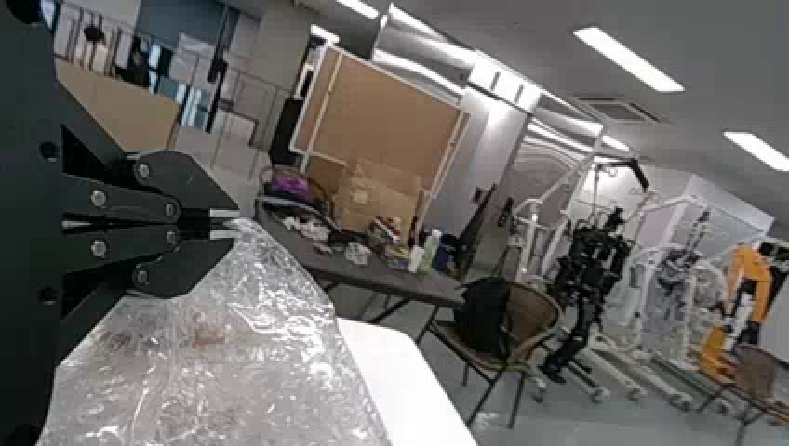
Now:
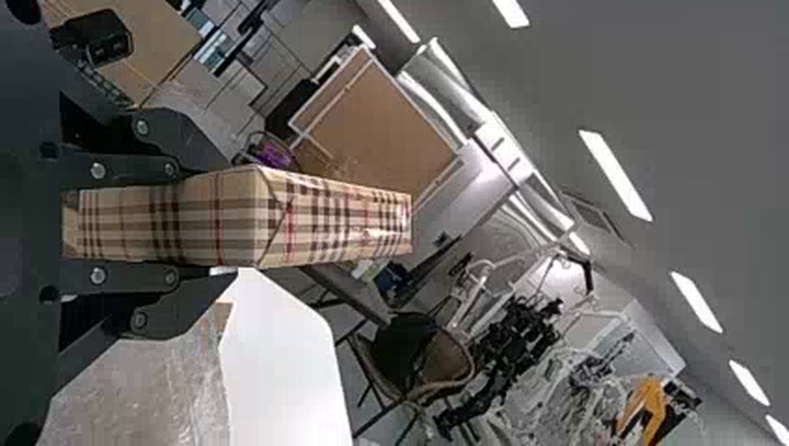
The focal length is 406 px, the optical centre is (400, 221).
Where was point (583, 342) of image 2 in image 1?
[657, 238]
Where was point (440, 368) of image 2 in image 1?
[528, 323]
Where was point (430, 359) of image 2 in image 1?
[516, 318]
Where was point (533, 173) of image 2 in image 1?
[541, 94]
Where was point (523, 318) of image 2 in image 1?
[590, 240]
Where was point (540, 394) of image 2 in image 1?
[634, 304]
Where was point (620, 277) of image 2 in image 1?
[670, 159]
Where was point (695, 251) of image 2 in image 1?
[743, 102]
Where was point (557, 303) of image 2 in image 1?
[618, 213]
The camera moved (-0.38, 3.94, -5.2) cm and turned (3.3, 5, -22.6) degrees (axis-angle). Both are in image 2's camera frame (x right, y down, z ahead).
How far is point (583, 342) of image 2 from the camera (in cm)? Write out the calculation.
In image 1: (657, 238)
Lens distortion: small
Corrected for the turn = (657, 238) rotated by (-3.3, -5, 22.6) degrees = (584, 347)
Shift in y = 347 - 342 = 5 px, too small to triangulate
Depth ≈ 591.5 cm
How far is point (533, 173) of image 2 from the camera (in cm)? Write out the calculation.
In image 1: (541, 94)
Lens distortion: small
Corrected for the turn = (541, 94) rotated by (-3.3, -5, 22.6) degrees = (533, 176)
Shift in y = 176 - 173 = 3 px, too small to triangulate
Depth ≈ 505.8 cm
